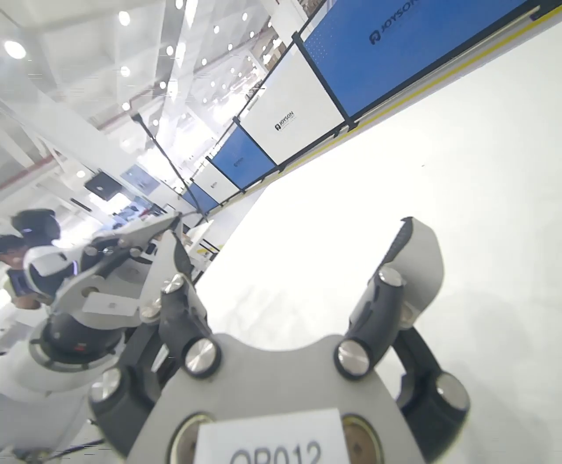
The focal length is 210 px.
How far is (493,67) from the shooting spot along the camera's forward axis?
28.4 centimetres

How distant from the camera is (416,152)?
0.28m

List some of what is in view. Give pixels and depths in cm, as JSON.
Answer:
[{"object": "table", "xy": [395, 175], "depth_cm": 28.6}]

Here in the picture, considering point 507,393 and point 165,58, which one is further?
point 165,58

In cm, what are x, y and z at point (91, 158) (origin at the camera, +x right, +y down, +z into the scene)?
(-404.3, -135.2, 409.4)

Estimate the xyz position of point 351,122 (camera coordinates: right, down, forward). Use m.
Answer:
(0.795, -1.154, 2.288)

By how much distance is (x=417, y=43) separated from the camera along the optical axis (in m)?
1.64

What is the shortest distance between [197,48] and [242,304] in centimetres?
829.5

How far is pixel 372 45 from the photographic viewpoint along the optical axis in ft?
5.71

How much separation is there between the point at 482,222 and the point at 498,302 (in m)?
0.07

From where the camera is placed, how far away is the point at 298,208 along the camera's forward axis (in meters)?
0.43

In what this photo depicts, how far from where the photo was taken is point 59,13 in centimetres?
356.3

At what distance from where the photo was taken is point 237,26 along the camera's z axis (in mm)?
6397

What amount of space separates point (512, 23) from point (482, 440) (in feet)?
8.18

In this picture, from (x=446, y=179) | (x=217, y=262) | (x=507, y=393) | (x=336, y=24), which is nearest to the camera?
(x=507, y=393)

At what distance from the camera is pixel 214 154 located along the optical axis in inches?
140.20

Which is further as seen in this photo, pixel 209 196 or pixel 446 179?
pixel 209 196

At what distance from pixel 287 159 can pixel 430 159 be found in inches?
116.31
